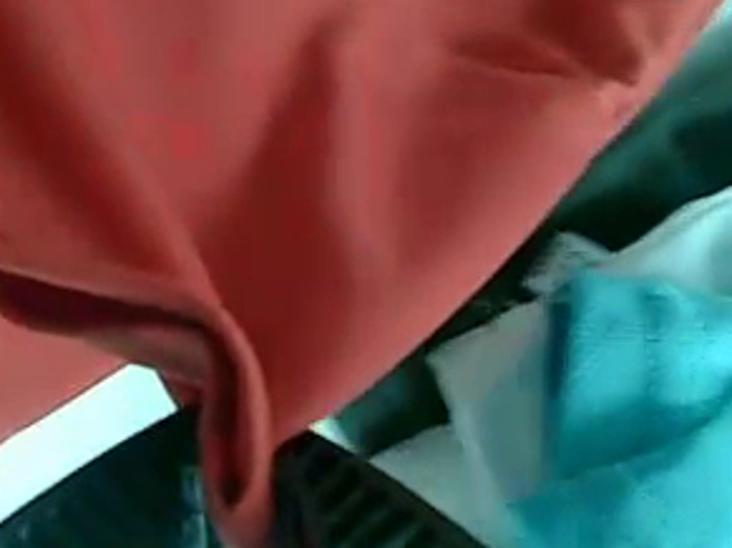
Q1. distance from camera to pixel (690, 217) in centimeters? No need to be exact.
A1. about 21 centimetres

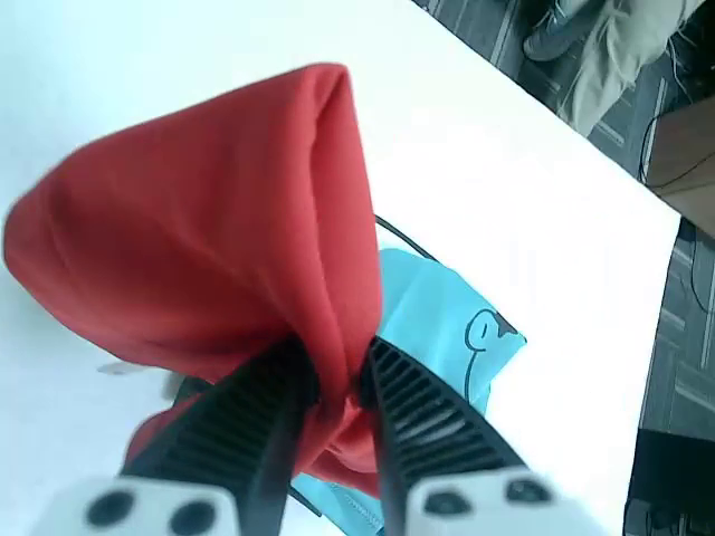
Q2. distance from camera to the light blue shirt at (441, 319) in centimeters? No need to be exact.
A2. about 30 centimetres

